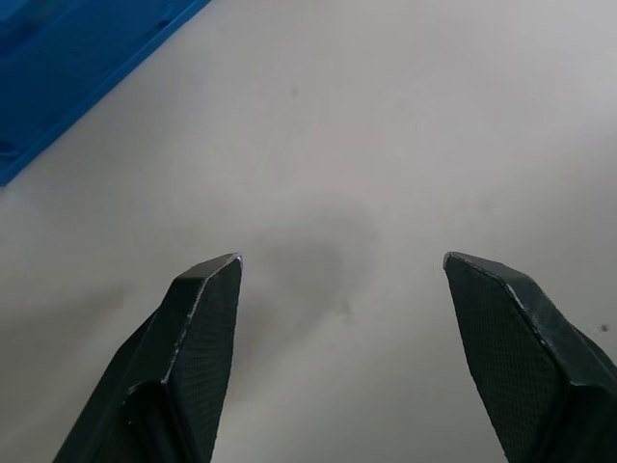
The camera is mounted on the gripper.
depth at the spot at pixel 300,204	13.1 centimeters
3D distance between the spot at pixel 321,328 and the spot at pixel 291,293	1.5 centimeters
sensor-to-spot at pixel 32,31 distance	10.0 centimeters
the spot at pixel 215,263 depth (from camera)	9.3 centimeters
